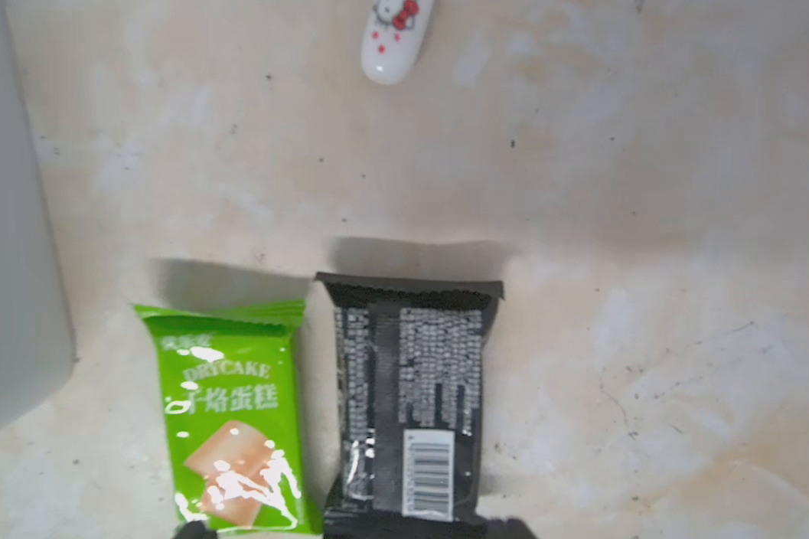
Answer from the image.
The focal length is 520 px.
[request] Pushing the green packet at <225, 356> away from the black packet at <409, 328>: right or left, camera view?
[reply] left
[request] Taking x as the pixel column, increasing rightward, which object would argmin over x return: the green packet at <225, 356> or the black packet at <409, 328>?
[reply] the green packet
